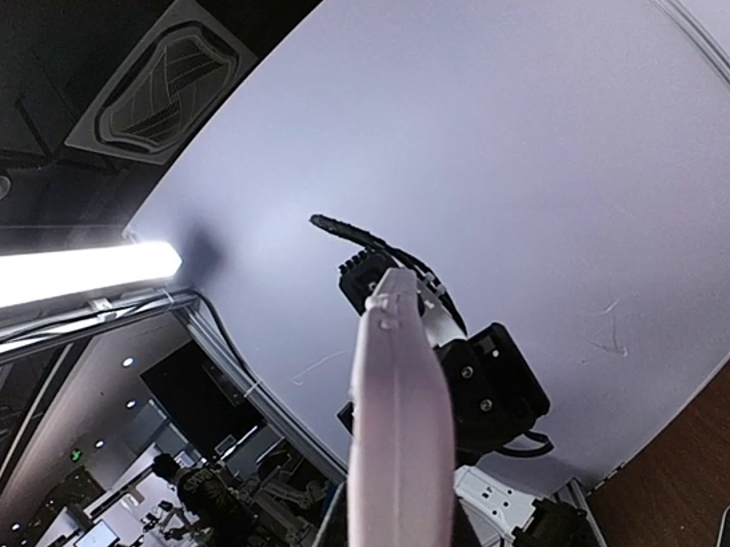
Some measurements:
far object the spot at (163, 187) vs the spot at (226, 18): The spot at (226, 18).
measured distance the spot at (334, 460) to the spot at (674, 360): 0.626 metres.
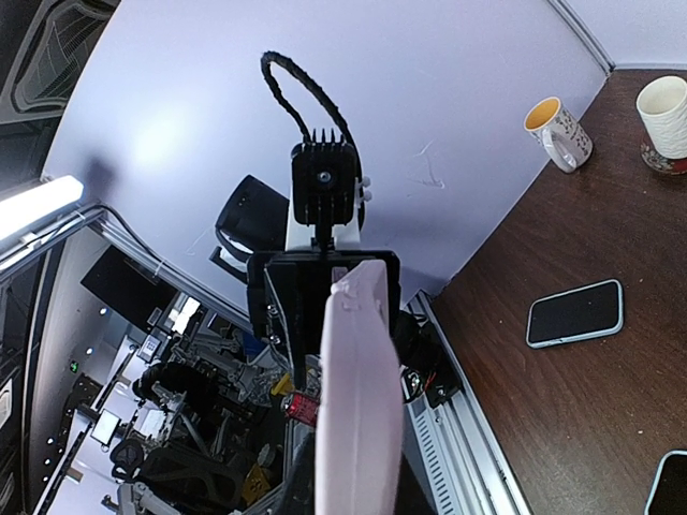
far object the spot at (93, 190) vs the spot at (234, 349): The spot at (234, 349).
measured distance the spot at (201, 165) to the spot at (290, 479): 0.718 metres.
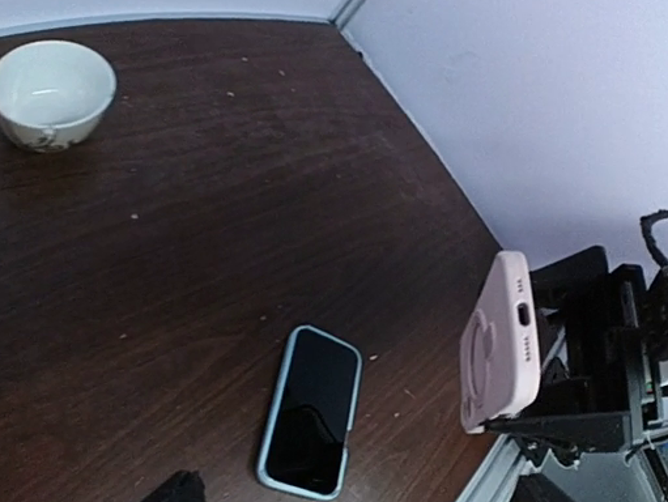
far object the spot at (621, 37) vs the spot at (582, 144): The spot at (582, 144).
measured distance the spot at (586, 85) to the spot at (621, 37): 0.099 metres.
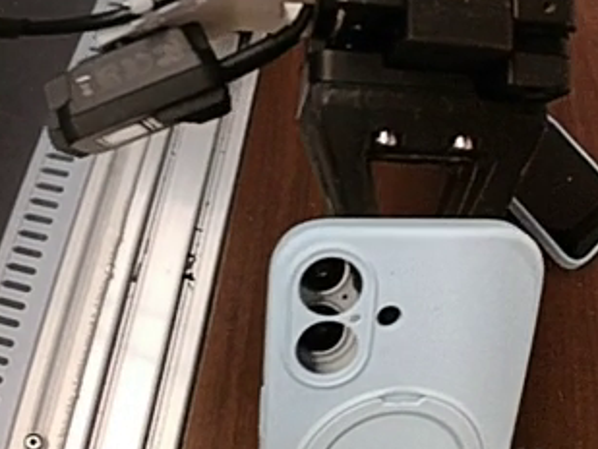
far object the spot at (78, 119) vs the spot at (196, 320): The spot at (196, 320).
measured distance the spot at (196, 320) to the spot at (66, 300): 0.074 metres.
